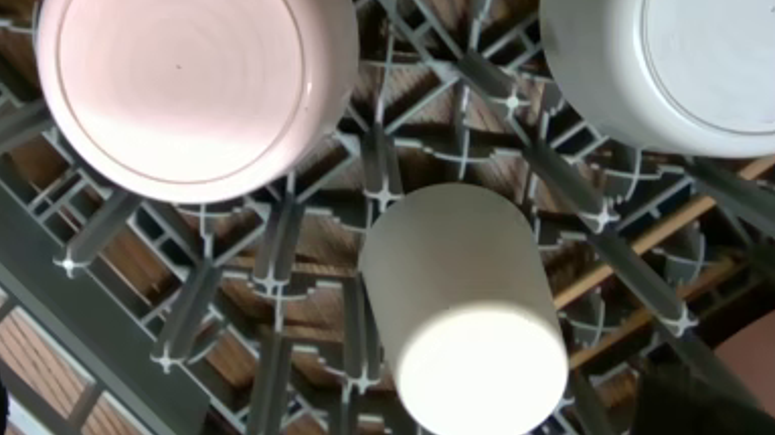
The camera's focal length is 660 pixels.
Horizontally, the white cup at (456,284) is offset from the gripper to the right.
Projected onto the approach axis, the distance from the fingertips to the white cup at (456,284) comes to 10.5 cm.
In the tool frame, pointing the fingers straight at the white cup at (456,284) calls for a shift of 4.5 cm to the right and 6.0 cm down.
